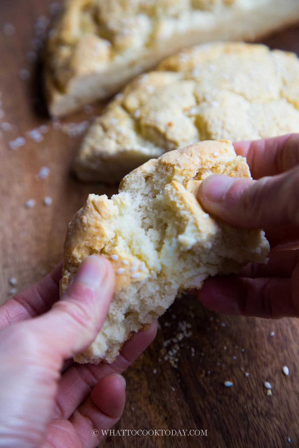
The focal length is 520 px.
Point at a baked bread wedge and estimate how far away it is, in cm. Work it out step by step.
Location: (159, 239)
Edge pixels: (75, 359), (234, 151)
Size in the image = sqrt((234 - 75)^2 + (359 - 151)^2) = 262 px
Physical size: about 10.8 cm
Depth = focal length * physical size / size in the image = 520 * 10.8 / 262 = 21.4 cm
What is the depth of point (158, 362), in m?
0.253
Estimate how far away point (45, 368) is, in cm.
17.7
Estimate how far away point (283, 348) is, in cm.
25.7
